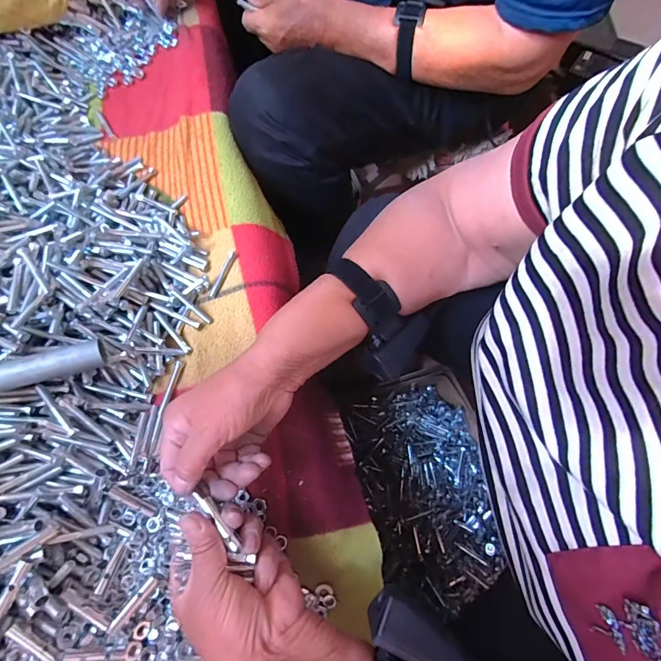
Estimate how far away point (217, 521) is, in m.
0.271
